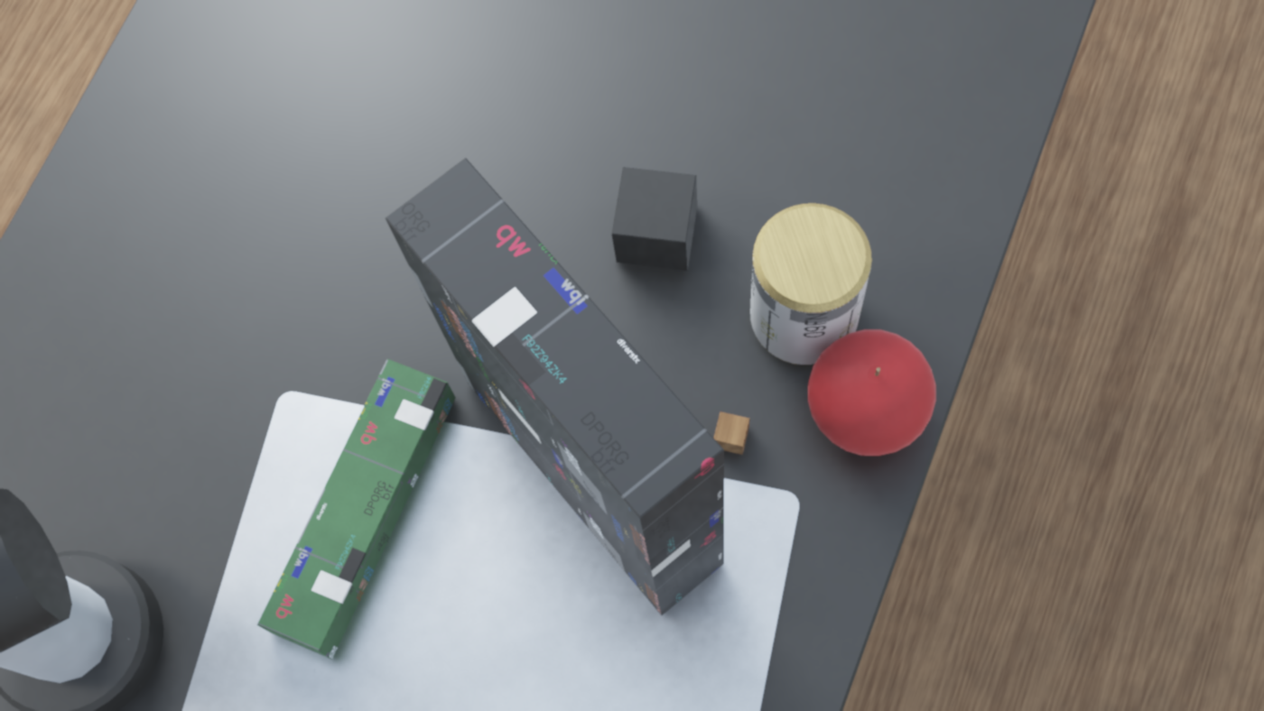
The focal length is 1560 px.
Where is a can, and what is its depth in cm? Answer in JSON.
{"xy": [808, 281], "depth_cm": 96.8}
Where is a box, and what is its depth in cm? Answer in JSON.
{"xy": [568, 385], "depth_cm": 77.2}
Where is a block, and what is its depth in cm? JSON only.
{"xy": [731, 432], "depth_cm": 103.2}
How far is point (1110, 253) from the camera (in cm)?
189.8
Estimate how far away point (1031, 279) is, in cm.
189.3
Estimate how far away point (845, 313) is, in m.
0.98
